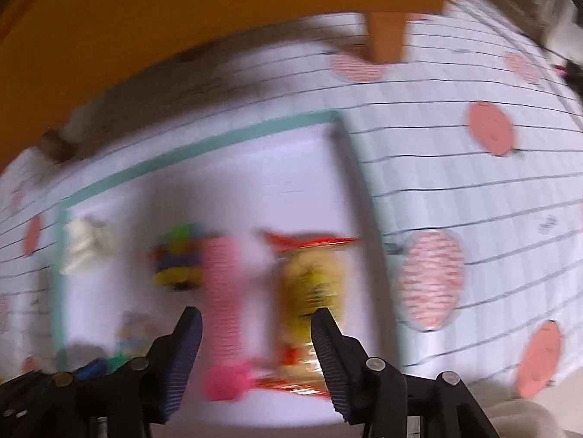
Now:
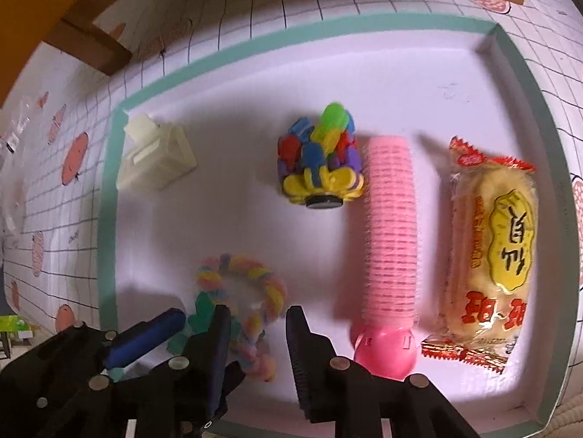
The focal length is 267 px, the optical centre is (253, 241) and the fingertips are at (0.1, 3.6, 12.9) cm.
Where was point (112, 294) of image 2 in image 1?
[63, 347]
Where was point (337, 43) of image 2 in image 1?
[205, 158]
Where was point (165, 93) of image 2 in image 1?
[97, 195]
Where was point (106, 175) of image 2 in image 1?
[56, 257]
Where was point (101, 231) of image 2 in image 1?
[54, 299]
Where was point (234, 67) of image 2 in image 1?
[140, 181]
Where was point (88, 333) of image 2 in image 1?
[45, 375]
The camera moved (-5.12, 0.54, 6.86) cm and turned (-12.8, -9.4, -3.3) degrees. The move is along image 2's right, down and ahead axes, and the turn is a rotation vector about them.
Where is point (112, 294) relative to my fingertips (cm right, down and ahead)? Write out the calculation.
In image 1: (63, 347)
Lens distortion: too large to triangulate
Estimated depth ≈ 17.9 cm
Right of the camera ≈ -10.7 cm
Down from the camera ≈ 4.0 cm
Offset = (right, down, depth) - fingertips = (-10.7, 4.0, 17.9) - (0.1, 3.6, 12.9) = (-10.8, 0.4, 5.0) cm
Between the fingers? no
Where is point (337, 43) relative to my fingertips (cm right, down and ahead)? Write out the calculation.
In image 1: (205, 158)
Lens distortion: too large to triangulate
Estimated depth ≈ 12.3 cm
Right of the camera ≈ 5.1 cm
Down from the camera ≈ -12.0 cm
Offset = (right, down, depth) - fingertips = (5.1, -12.0, 12.3) - (0.1, 3.6, 12.9) = (5.0, -15.6, -0.6) cm
Between the fingers? no
